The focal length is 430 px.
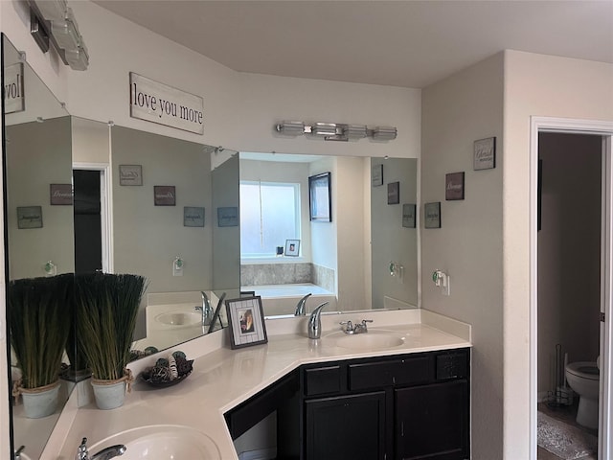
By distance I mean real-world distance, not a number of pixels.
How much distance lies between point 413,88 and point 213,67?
138 centimetres

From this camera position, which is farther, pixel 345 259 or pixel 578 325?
pixel 578 325

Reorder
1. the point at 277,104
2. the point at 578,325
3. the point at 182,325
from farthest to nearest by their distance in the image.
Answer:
the point at 578,325
the point at 277,104
the point at 182,325

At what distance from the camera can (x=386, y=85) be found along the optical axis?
2.91m

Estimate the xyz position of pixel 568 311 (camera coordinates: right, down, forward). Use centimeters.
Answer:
(213, 67, 354)

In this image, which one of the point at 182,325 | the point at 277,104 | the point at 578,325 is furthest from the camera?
the point at 578,325

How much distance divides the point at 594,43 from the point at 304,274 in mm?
2017

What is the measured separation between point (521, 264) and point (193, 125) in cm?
189

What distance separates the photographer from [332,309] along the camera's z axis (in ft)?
9.50

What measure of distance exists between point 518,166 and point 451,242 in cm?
62

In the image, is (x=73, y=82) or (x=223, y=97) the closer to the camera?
(x=73, y=82)

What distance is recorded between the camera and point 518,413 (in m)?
2.35

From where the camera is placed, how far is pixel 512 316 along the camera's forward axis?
2.32 metres

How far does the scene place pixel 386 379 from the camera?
241cm

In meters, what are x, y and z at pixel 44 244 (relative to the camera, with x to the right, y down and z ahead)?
(-0.77, 0.04, 1.28)

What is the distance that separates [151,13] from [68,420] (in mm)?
1630

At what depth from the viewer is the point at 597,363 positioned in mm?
3256

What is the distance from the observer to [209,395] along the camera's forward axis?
1.79 meters

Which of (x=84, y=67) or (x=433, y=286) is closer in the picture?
(x=84, y=67)

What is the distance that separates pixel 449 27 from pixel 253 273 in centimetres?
170

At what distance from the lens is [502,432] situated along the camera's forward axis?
235cm

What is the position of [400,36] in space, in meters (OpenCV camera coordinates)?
(0.46, -0.94, 2.11)

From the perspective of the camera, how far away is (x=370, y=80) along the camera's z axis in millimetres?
2811
